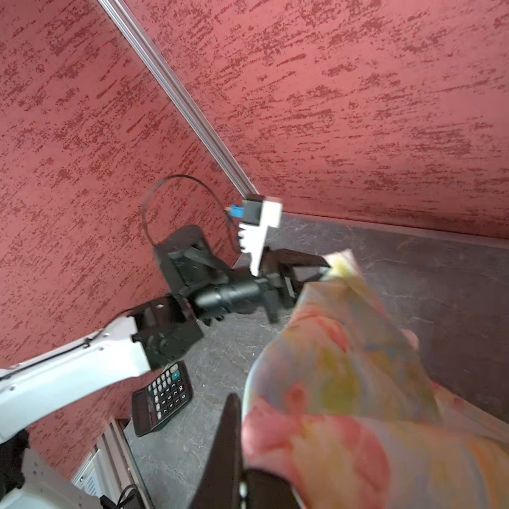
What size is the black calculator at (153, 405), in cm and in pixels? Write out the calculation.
Real size ≈ 16.1 cm
Endpoints: (133, 421), (189, 379)
Apparent size = √((189 - 133)² + (421 - 379)²) = 70 px
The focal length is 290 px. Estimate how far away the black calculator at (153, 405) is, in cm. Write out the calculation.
Depth = focal length · real size / apparent size = 290 · 16.1 / 70 = 66.7 cm
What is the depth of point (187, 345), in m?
0.375
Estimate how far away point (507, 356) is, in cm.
39.9
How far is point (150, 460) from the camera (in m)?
0.644
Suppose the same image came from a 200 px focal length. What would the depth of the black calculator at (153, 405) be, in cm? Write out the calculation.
Depth = focal length · real size / apparent size = 200 · 16.1 / 70 = 46.0 cm
